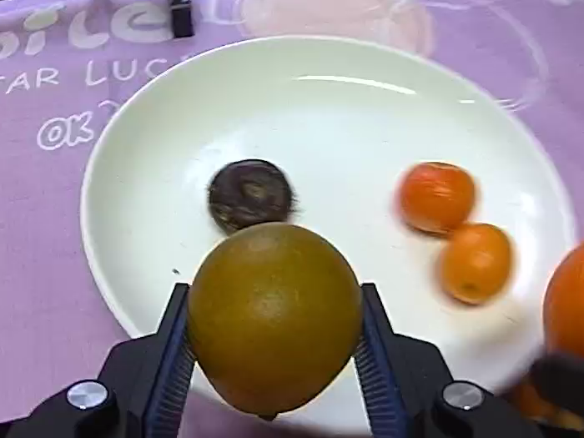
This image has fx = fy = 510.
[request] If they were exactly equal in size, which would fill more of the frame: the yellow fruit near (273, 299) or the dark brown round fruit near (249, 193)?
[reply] the yellow fruit
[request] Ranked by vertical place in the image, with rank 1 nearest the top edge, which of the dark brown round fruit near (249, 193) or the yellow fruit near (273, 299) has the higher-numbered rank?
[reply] the yellow fruit
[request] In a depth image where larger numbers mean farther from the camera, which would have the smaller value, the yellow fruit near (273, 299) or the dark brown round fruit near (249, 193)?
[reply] the yellow fruit
